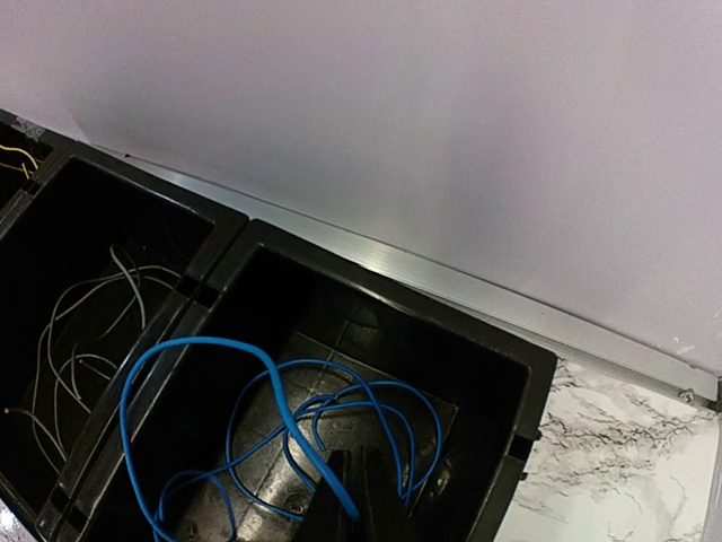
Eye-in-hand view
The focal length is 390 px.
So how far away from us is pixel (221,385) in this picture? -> About 150 mm.
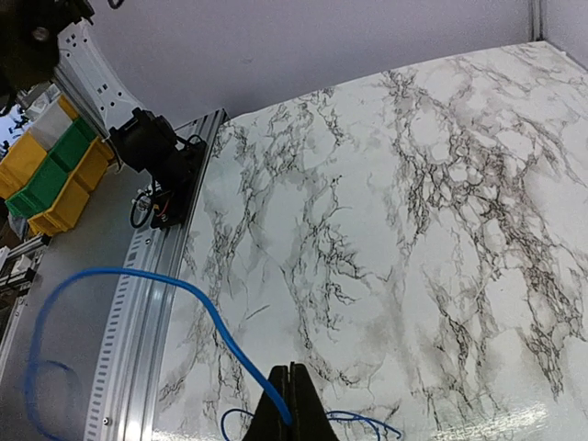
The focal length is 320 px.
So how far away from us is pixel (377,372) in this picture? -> About 236 mm.
